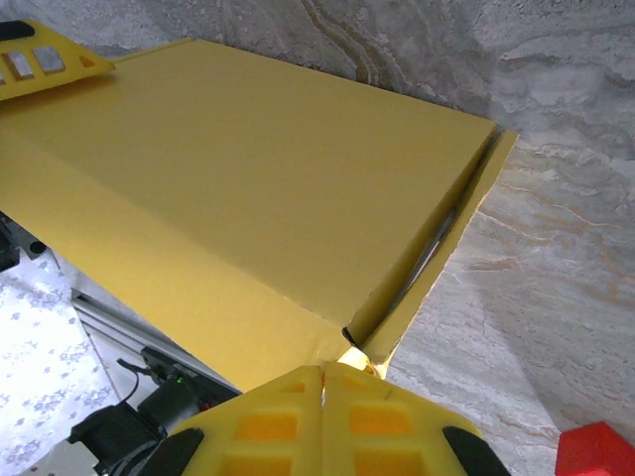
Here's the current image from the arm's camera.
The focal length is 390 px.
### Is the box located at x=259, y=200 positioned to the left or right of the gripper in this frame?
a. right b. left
b

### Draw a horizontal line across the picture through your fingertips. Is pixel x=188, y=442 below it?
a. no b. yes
b

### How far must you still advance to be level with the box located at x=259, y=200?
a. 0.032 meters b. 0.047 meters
b

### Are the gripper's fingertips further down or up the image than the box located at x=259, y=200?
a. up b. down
b

